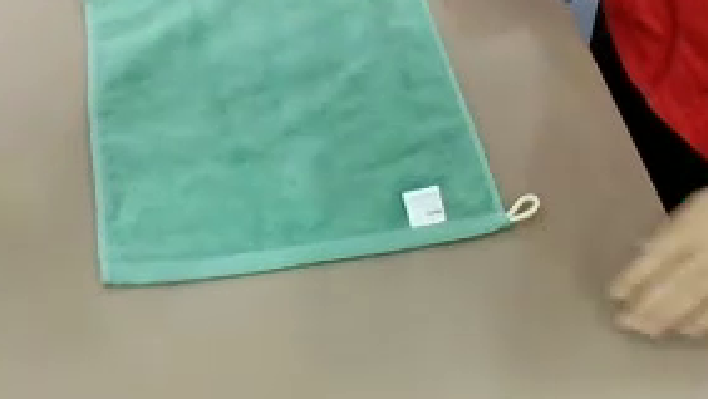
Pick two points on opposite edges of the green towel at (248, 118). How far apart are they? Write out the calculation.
True size ≈ 33.4 cm
Edge pixels: (91, 137), (457, 93)
Size in pixels = sqrt((457 - 91)^2 + (137 - 93)^2) = 369 px
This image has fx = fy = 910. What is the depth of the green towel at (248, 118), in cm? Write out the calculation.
Depth = focal length * true size / size in pixels = 910 * 33.4 / 369 = 82.4 cm
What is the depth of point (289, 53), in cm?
82.4
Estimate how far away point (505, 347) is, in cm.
71.8
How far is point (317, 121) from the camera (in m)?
0.793
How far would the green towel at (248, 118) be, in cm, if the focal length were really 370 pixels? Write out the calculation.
Depth = focal length * true size / size in pixels = 370 * 33.4 / 369 = 33.5 cm
